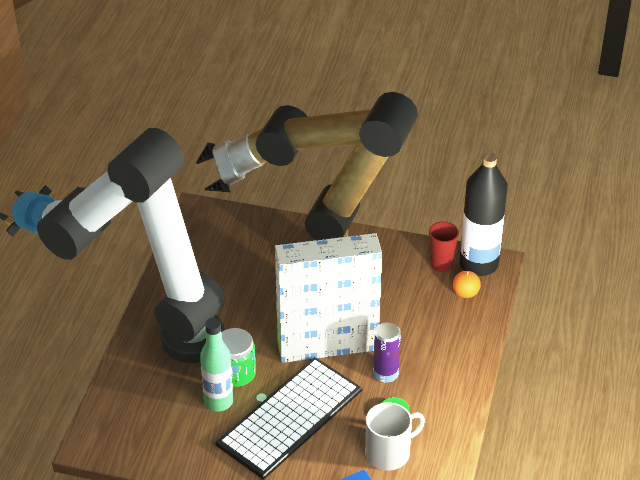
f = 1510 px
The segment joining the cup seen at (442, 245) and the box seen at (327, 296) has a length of 0.36 m.
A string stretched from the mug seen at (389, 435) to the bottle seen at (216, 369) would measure 0.37 m.
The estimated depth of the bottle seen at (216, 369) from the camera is 3.00 m.
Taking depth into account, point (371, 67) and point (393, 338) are 2.08 m apart.
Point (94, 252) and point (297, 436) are 1.51 m apart.
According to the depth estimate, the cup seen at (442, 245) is 3.31 m from the camera.
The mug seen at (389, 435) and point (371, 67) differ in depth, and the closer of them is the mug seen at (389, 435).
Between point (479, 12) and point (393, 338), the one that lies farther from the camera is point (479, 12).
